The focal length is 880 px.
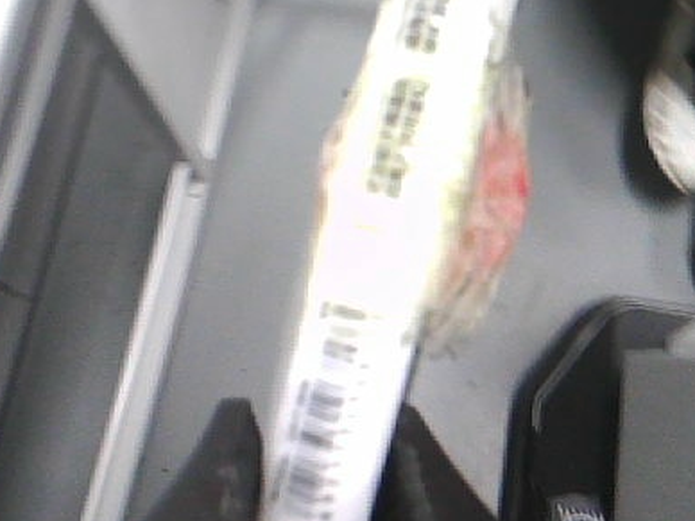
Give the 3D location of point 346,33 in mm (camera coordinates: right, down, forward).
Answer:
(-1, -313, 1203)

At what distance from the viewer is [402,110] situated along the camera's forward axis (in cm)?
9.6

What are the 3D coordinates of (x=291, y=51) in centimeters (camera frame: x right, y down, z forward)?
(-7.8, -28.8, 120.0)

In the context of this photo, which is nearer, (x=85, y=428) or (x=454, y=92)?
(x=454, y=92)

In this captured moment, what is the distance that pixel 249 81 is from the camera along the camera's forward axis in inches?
46.89

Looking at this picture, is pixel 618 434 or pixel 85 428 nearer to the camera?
pixel 618 434

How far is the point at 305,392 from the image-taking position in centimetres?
9.7

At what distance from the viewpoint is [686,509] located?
746 mm

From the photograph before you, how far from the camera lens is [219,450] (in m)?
0.10

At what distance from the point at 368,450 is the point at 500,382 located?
100.5 centimetres

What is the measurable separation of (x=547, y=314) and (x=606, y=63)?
347 mm

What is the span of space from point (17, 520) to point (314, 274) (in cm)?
105.5

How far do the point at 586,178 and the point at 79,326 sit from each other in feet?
2.18

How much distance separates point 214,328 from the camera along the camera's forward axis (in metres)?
1.11

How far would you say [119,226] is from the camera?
3.690 ft

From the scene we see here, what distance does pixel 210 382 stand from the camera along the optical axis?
109.2 cm

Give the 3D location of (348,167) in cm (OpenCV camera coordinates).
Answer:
(0.0, -1.0, 9.7)

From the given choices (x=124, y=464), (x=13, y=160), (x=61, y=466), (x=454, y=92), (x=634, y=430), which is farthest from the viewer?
(x=61, y=466)

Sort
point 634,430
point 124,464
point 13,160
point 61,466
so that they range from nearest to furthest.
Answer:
point 13,160
point 124,464
point 634,430
point 61,466

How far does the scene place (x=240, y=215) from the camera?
3.758 feet

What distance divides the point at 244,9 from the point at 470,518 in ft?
2.44

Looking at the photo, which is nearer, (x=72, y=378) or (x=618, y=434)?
(x=618, y=434)

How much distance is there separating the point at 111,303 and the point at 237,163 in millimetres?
243
